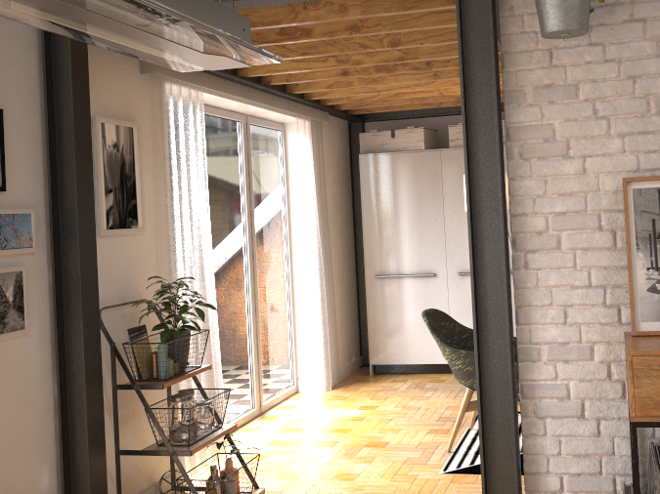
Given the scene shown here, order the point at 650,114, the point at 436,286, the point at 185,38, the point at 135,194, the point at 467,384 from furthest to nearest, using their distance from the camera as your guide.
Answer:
1. the point at 436,286
2. the point at 467,384
3. the point at 135,194
4. the point at 650,114
5. the point at 185,38

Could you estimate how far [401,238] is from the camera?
7723 millimetres

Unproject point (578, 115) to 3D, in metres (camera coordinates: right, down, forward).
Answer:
(0.95, -0.50, 3.22)

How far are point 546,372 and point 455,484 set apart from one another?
1.53 metres

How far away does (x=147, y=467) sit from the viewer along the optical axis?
462 cm

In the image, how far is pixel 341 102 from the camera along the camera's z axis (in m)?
7.08

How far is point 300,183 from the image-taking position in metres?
6.88

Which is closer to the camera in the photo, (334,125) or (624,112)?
(624,112)

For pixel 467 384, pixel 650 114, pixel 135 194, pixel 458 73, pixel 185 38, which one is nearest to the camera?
pixel 185 38

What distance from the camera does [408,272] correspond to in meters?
7.72

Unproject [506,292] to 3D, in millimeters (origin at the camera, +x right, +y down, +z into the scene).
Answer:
(669, 172, 3247)

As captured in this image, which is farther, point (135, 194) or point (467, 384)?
point (467, 384)

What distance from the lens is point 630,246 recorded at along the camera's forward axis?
3.10m

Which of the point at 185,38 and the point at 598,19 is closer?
the point at 185,38

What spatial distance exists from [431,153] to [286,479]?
359 centimetres

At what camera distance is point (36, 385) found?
3796 millimetres

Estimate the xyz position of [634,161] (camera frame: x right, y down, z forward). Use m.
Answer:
(1.14, -0.32, 3.17)

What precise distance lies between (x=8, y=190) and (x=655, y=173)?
2.58 meters

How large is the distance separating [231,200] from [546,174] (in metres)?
3.36

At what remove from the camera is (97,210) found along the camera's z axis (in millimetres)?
4229

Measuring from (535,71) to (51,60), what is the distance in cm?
210

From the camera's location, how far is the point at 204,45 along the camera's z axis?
1.84 metres

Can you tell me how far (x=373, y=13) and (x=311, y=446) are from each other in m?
2.88
